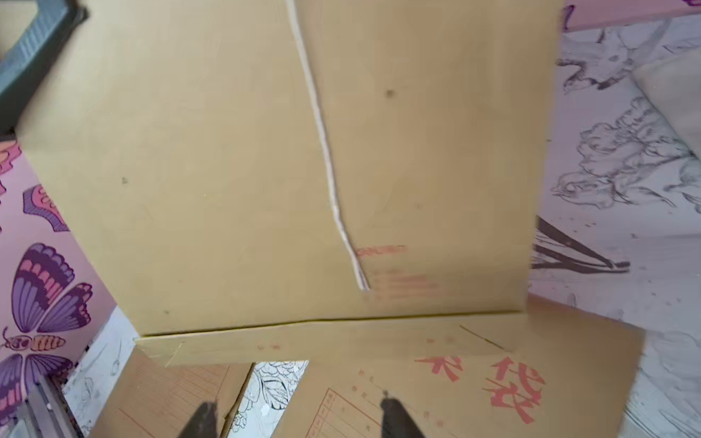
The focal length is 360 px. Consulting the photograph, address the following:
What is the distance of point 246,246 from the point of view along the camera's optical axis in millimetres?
186

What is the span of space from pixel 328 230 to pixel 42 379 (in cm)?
72.7

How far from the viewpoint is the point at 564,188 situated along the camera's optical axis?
37.9 cm

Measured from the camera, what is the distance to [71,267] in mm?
590

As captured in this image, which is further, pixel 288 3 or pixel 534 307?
pixel 534 307

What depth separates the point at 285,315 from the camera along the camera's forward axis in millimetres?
213

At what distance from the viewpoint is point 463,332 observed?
214 millimetres

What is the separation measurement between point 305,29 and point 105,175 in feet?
0.402

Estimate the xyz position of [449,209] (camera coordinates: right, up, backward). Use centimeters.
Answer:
(4.2, 0.4, -16.7)

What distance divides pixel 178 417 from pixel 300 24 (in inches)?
18.02

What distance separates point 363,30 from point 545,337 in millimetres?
286

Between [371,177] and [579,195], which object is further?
[579,195]

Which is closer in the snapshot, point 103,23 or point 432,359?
point 103,23

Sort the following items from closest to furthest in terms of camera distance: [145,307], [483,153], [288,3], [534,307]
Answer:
[288,3] → [483,153] → [145,307] → [534,307]

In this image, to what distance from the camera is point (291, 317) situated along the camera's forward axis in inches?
8.39

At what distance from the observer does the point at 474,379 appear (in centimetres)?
32.2

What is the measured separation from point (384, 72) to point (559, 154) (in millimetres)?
327

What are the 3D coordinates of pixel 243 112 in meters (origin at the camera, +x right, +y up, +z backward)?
(-0.046, 0.042, -0.147)

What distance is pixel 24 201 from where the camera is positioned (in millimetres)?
519

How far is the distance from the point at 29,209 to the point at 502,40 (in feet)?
2.324

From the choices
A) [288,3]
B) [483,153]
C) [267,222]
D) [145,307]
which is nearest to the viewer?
[288,3]

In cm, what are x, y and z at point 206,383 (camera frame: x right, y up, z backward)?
(-18.1, -19.2, -42.7)

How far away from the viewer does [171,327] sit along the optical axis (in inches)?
8.99
